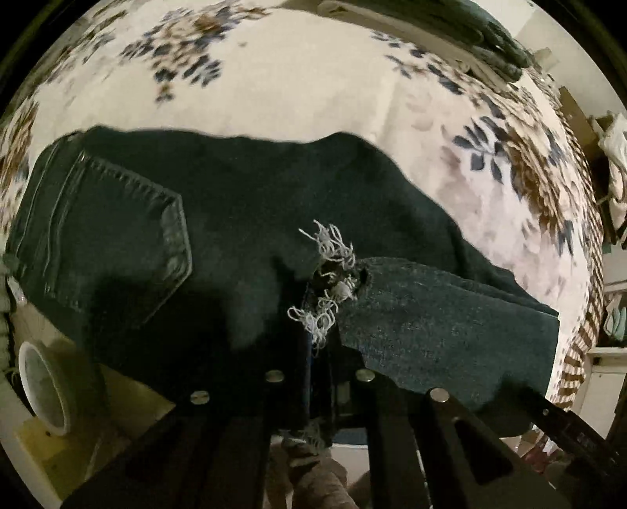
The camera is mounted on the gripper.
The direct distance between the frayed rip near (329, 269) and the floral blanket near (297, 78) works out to 6.7 inches.
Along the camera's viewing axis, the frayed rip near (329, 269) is 4.9 inches out.
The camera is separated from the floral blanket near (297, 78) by 6.3 inches.
